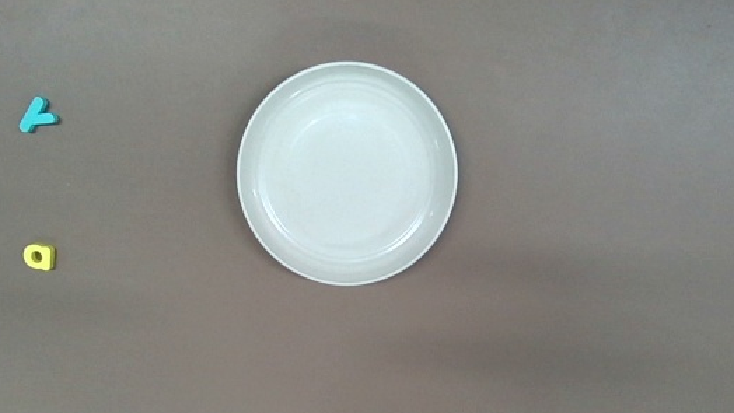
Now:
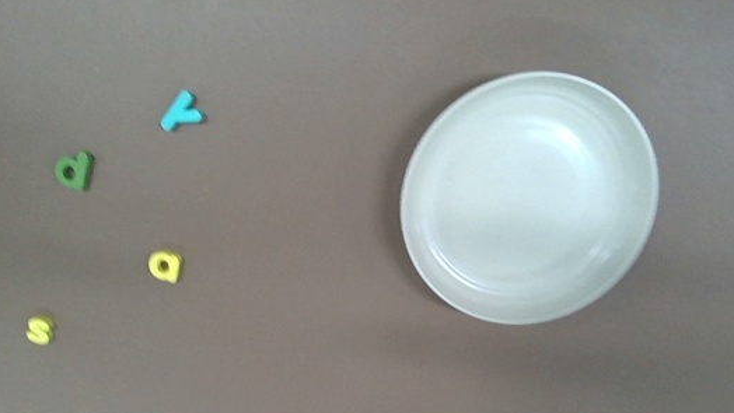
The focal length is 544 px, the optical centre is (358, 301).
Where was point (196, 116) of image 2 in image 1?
[51, 119]
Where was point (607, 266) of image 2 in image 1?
[429, 229]
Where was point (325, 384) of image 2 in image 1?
[200, 357]
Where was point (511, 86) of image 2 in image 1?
[320, 75]
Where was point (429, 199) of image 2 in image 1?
[265, 179]
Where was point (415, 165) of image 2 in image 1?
[245, 149]
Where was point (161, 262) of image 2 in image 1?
[35, 253]
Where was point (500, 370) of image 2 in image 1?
[356, 332]
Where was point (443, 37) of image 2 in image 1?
[259, 37]
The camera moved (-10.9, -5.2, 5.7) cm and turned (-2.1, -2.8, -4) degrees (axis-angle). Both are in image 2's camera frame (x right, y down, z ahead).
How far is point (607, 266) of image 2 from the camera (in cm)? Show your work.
In image 1: (429, 229)
Lens distortion: small
Corrected for the turn = (429, 229) rotated by (2.1, 2.8, 4) degrees = (462, 214)
Shift in x = 462 − 607 = -145 px
Pixels from centre = 462 − 358 = 104 px
Depth = (focal length × move right − pixels from centre × move ahead) / shift = (544 × (-10.9) − 104 × 5.7) / (-145) = (-5929.6 − 592.8) / (-145) = -6522.4 / (-145) = 45.0 cm
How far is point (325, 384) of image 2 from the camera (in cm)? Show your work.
In image 1: (200, 357)
Lens distortion: small
Corrected for the turn = (200, 357) rotated by (2.1, 2.8, 4) degrees = (226, 326)
Shift in x = 226 − 325 = -99 px
Pixels from centre = 226 − 358 = -132 px
Depth = (focal length × move right − pixels from centre × move ahead) / shift = (544 × (-10.9) − (-132) × 5.7) / (-99) = (-5929.6 − (-752.4)) / (-99) = -5177.2 / (-99) = 52.3 cm
